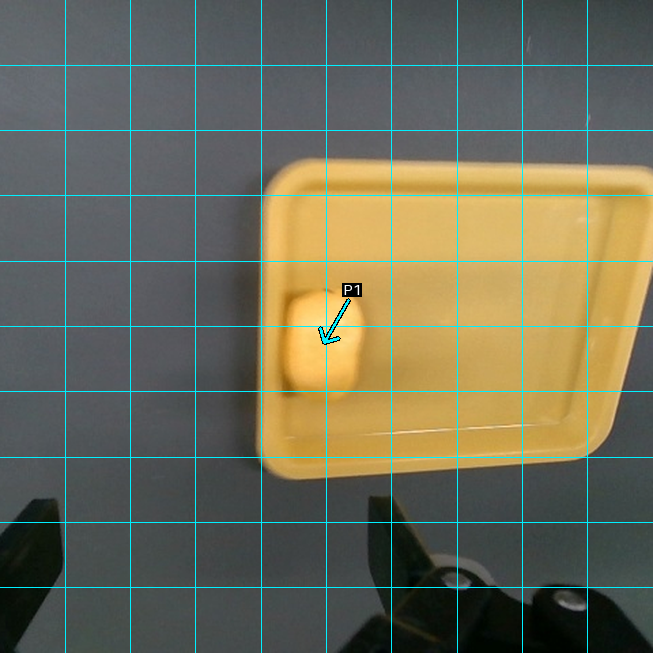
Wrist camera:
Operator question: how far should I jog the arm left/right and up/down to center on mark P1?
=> Right: 6.6 cm; up: 3.5 cm.
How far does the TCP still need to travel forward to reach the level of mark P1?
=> 23.1 cm.
